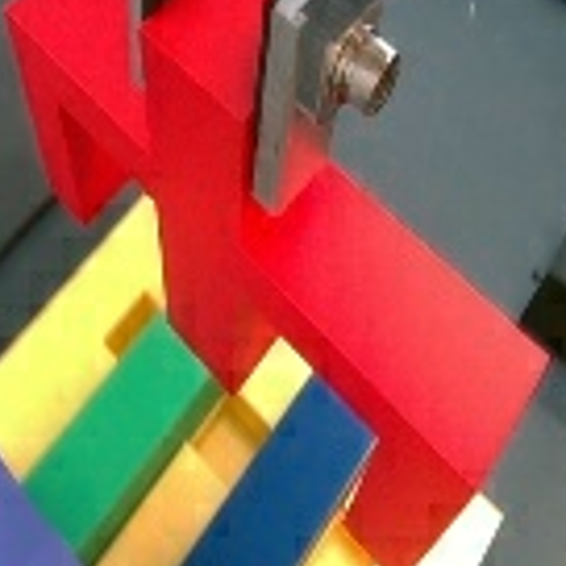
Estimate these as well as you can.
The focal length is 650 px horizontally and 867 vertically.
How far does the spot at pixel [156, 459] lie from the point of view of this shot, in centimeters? 30.7
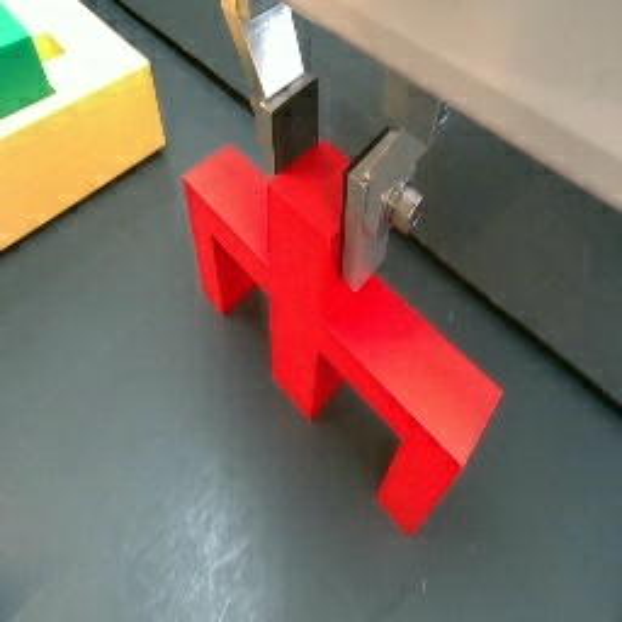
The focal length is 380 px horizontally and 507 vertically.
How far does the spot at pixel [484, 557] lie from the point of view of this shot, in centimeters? 17.4
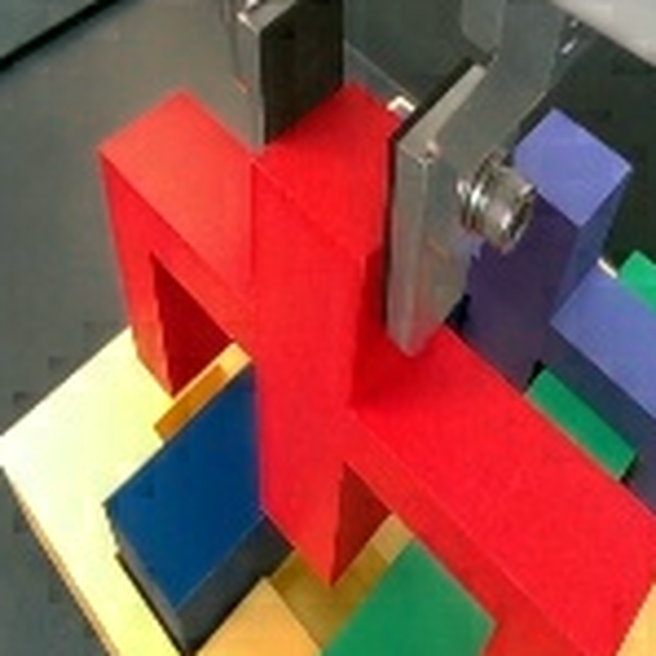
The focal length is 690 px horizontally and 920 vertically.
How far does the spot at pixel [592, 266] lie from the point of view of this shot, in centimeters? 24.3
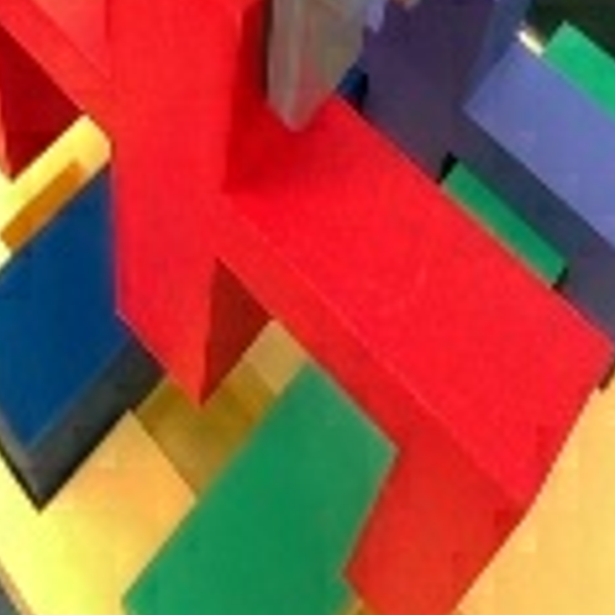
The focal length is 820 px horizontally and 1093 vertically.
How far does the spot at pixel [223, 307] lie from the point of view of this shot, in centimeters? 18.0
